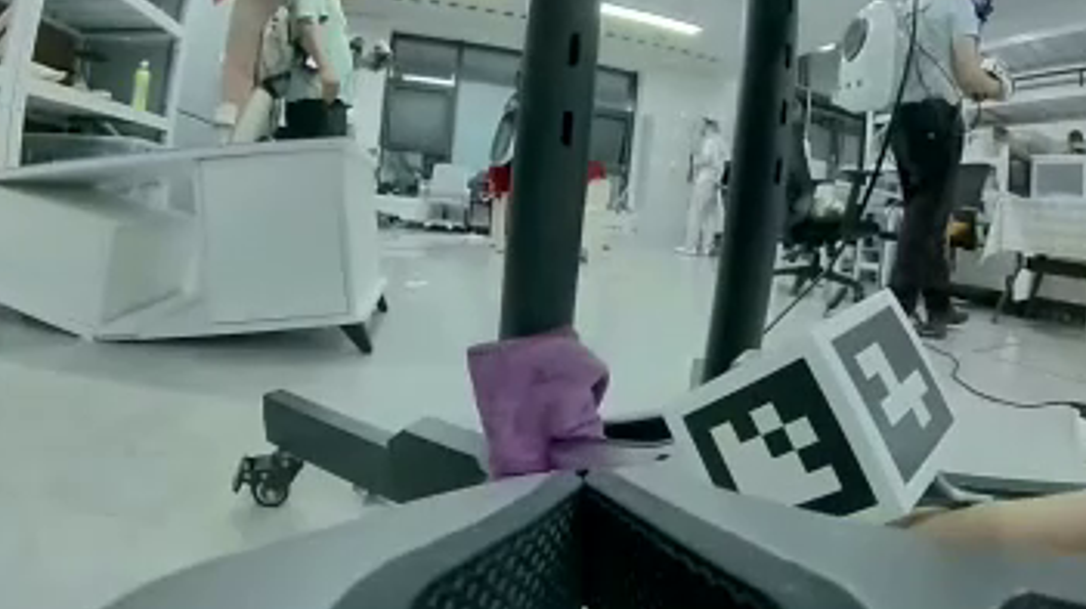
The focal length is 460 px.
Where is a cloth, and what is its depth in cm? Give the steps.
Pixel: (536, 397)
Opposite edges: (478, 416), (603, 394)
Size in pixels = √((603 − 478)² + (416 − 394)²) = 127 px
Physical size ≈ 7.6 cm
Depth = focal length × physical size / size in pixels = 460 × 7.6 / 127 = 27.5 cm
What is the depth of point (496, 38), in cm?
541.3
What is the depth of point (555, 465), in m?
0.26
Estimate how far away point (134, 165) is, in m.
0.72
